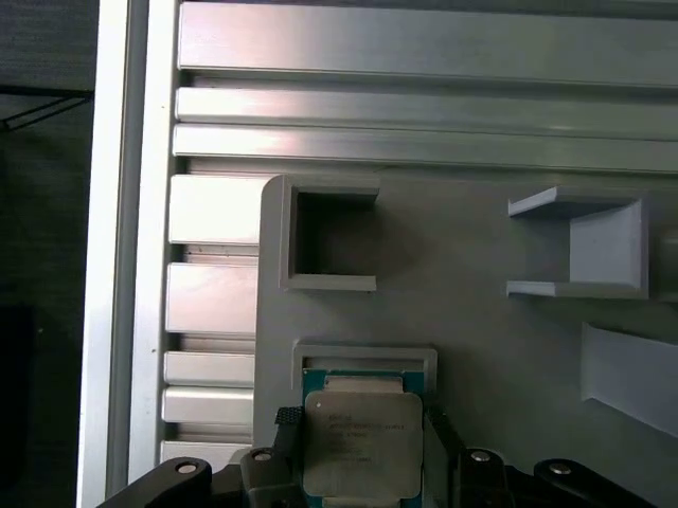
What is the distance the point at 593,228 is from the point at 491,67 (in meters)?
0.086

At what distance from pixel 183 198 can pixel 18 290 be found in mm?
1116

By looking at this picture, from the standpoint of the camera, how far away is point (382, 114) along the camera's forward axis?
191 millimetres

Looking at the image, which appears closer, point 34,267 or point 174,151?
point 174,151

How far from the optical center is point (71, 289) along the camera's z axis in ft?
3.389

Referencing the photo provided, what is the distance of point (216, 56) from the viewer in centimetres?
19.1

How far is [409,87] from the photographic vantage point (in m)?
0.193

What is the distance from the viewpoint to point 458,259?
0.182 meters

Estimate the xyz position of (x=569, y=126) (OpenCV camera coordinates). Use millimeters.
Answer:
(107, -61, 191)

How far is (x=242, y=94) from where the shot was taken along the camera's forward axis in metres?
0.191

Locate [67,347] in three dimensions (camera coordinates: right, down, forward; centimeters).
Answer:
(-66.3, 22.0, 102.3)

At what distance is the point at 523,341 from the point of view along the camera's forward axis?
18.1 cm

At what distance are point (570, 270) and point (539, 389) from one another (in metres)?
0.054

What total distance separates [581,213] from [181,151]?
173 mm

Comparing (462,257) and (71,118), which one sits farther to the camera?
(71,118)

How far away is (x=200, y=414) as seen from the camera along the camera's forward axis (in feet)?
0.613

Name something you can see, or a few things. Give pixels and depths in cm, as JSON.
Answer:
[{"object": "shallow square pocket", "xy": [366, 352], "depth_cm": 16.8}, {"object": "cpu", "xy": [360, 445], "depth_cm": 15.0}]

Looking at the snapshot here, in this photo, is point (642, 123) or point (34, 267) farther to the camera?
point (34, 267)
